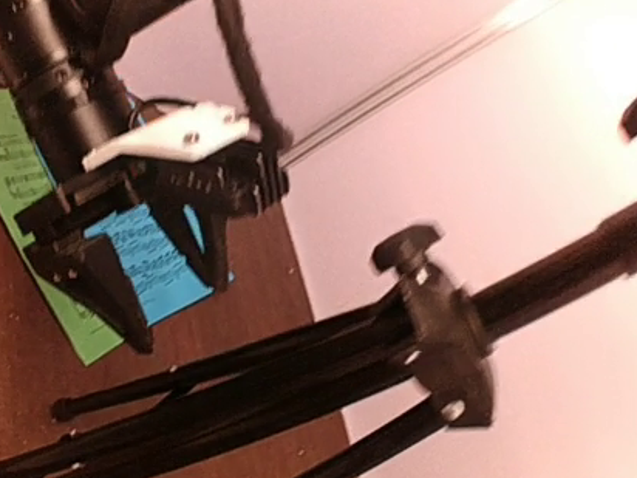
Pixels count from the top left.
Question: Which is more close to camera, the spot at (302, 161) or the spot at (441, 474)? Return JSON.
Answer: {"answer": "spot at (441, 474)"}

Question: Which is more close to camera, the spot at (320, 305) or the spot at (101, 22)? Return JSON.
Answer: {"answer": "spot at (101, 22)"}

Question: Which is more close to camera, the spot at (603, 93) or the spot at (337, 469)? Return JSON.
Answer: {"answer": "spot at (337, 469)"}

Question: Judging from the image, how far is the spot at (320, 305) from the spot at (337, 469) in cm? Return JSON.
Answer: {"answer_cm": 65.6}

Question: From this vantage point, how far off is the spot at (268, 268) in cm? Return JSON.
Answer: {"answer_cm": 78.0}

